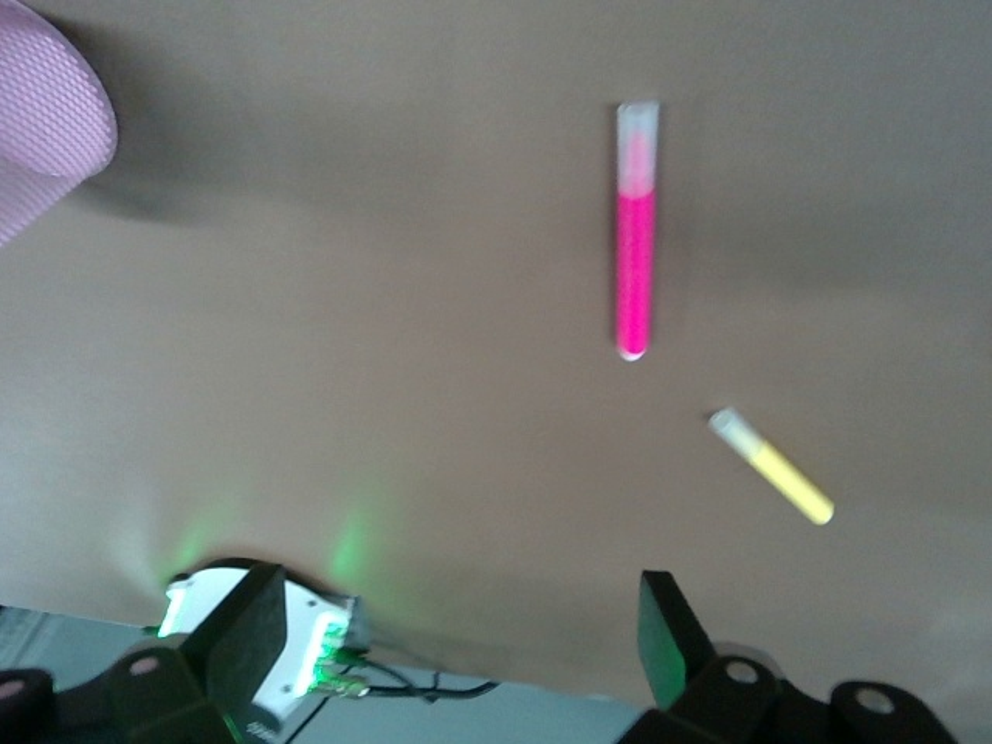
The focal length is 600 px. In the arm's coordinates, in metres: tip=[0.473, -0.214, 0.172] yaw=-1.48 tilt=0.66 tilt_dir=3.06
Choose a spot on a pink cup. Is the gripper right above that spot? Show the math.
Pink cup: at (47, 130)
Spot straight below the gripper: (525, 258)
Error right in the image ≈ -0.187 m
Error up in the image ≈ 0.073 m
Image right, in the arm's axes = (cos(yaw), sin(yaw)) = (cos(-1.48), sin(-1.48)) = (0.091, -0.996)
Image up, in the arm's axes = (-sin(yaw), cos(yaw)) = (0.996, 0.091)
Move = error right × image right + error up × image up = -0.187 × (0.091, -0.996) + 0.073 × (0.996, 0.091) = (0.056, 0.193) m
New position = tip + move = (0.473, -0.214) + (0.056, 0.193) = (0.529, -0.021) m
Distance to move = √(0.056² + 0.193²) = 0.201 m
Lined up (within 0.02 m)? 0.201 ≥ 0.02, so no
